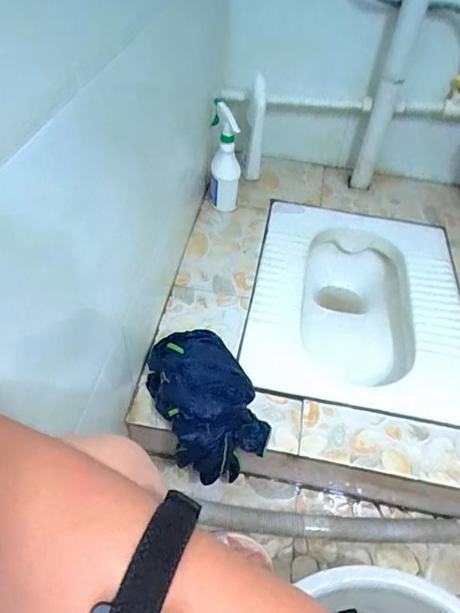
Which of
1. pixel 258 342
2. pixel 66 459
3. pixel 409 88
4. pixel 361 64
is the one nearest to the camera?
pixel 66 459

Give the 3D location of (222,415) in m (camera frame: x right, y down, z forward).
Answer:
(-0.011, 0.148, 0.605)

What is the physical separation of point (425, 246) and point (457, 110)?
0.324 m

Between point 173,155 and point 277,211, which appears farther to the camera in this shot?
point 277,211

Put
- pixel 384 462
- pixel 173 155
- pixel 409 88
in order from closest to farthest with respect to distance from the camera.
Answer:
pixel 384 462 → pixel 173 155 → pixel 409 88

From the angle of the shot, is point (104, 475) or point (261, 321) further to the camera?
point (261, 321)

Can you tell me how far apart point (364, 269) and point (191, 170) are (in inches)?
18.42

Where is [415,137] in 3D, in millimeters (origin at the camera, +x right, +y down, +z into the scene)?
(447, -407, 1069)

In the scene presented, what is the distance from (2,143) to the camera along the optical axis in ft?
0.821

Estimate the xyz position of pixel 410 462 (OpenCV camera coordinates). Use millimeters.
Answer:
(268, 232, 660)

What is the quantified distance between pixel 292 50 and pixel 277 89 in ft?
0.312

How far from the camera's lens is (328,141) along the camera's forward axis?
113.7 cm

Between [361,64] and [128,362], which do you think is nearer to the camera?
[128,362]

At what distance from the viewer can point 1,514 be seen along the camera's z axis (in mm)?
189

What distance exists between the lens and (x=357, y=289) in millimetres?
1027

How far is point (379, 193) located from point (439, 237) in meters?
0.195

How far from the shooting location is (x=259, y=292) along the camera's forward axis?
0.882 meters

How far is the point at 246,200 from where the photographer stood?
1049 mm

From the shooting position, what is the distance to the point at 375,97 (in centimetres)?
98.9

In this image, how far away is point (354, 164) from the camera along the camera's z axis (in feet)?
3.722

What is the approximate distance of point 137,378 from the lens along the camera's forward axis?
0.705 m

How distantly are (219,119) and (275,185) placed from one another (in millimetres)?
224

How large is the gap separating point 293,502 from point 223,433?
19.8cm
